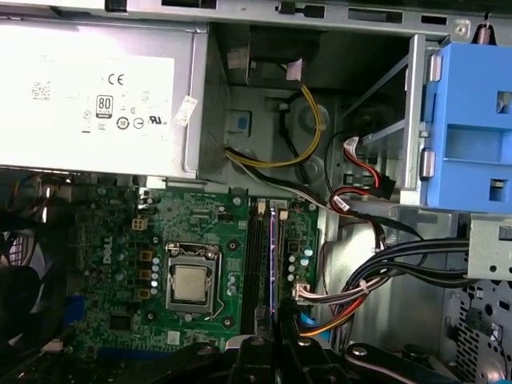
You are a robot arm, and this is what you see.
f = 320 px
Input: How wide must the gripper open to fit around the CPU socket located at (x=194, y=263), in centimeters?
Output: I'd say 4.6 cm.
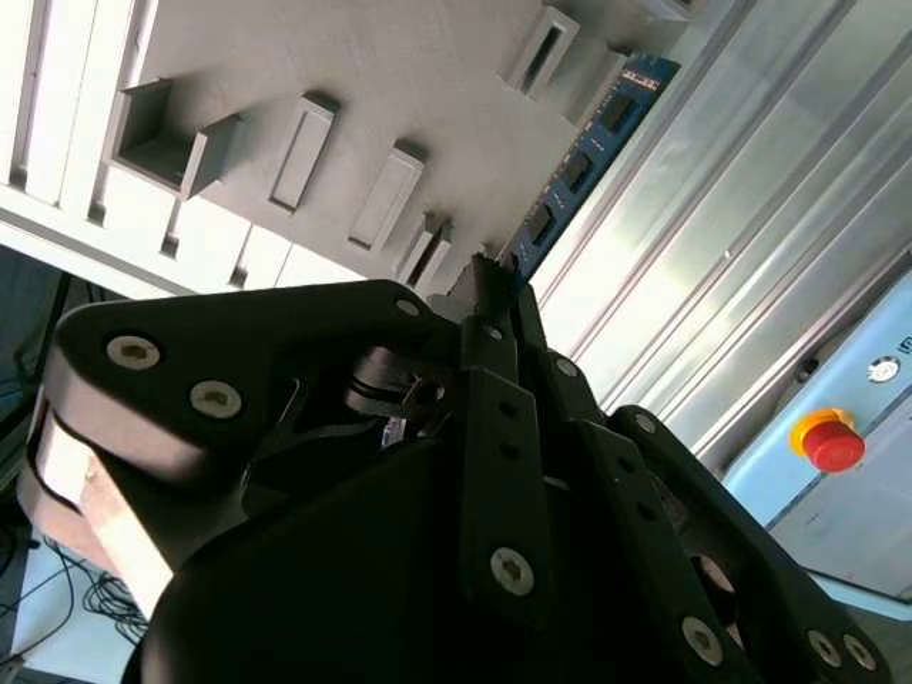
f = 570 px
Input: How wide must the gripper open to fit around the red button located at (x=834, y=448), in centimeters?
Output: I'd say 2.7 cm.
